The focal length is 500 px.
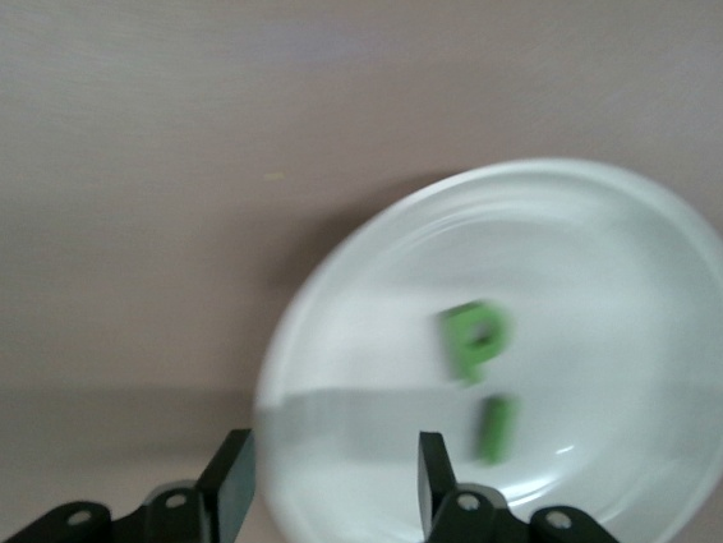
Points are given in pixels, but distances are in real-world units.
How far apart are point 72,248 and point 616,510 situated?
258 millimetres

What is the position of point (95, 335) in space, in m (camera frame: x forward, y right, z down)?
(0.194, -0.104, 0.025)

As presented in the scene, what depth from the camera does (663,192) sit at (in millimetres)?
203

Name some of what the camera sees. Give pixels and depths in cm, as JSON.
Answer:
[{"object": "plate", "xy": [598, 263], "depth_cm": 19.9}]

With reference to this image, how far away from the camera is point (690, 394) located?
8.18 inches

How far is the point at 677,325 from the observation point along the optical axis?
0.202m

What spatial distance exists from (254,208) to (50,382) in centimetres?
10.8

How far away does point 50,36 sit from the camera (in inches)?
6.74

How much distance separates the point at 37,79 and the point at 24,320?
89 mm

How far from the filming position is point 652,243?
190 millimetres

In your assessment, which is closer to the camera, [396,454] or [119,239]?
[119,239]

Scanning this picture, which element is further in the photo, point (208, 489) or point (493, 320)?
point (493, 320)

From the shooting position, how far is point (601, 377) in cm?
21.3

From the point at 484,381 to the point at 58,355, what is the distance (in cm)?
17.3

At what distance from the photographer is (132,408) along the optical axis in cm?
20.2

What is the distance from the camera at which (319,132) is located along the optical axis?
18.5cm

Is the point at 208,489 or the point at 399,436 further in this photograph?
the point at 399,436

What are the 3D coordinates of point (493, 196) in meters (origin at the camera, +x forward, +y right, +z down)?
(0.183, 0.049, -0.028)
